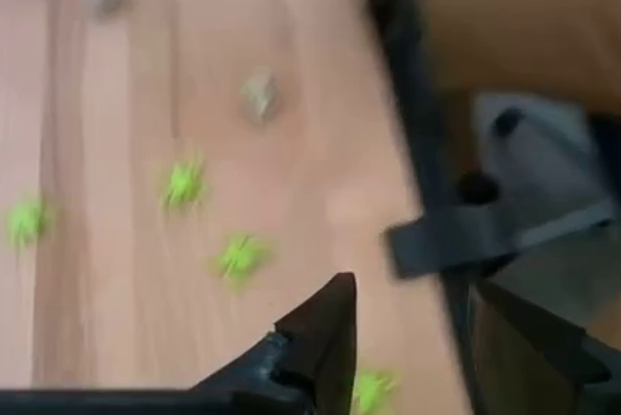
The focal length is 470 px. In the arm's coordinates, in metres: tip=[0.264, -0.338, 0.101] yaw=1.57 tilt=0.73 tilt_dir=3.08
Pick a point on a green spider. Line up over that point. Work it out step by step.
Green spider: pixel (372, 391)
Going straight down, the gripper lands at: (374, 349)
Offset right in the image ≈ -0.001 m
Offset up in the image ≈ -0.018 m
Image right, in the arm's axes = (cos(yaw), sin(yaw)) = (cos(1.57), sin(1.57)) = (0.001, 1.000)
Image up, in the arm's axes = (-sin(yaw), cos(yaw)) = (-1.000, 0.001)
Move = offset right × image right + offset up × image up = -0.001 × (0.001, 1.000) + (-0.018) × (-1.000, 0.001) = (0.018, -0.001) m
Target = tip + move = (0.264, -0.338) + (0.018, -0.001) = (0.282, -0.339) m
Distance to move = √(0.018² + (-0.001)²) = 0.018 m
Lined up already (within 0.02 m)? 0.018 < 0.02, so yes
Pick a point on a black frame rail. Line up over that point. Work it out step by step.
Black frame rail: pixel (422, 131)
Going straight down, the gripper lands at: (374, 349)
Offset right in the image ≈ 0.026 m
Offset up in the image ≈ 0.110 m
Image right, in the arm's axes = (cos(yaw), sin(yaw)) = (cos(1.57), sin(1.57)) = (0.001, 1.000)
Image up, in the arm's axes = (-sin(yaw), cos(yaw)) = (-1.000, 0.001)
Move = offset right × image right + offset up × image up = 0.026 × (0.001, 1.000) + 0.110 × (-1.000, 0.001) = (-0.110, 0.026) m
Target = tip + move = (0.264, -0.338) + (-0.110, 0.026) = (0.154, -0.312) m
Distance to move = √((-0.110)² + 0.026²) = 0.113 m
Lined up already (within 0.02 m)? 0.113 ≥ 0.02, so no
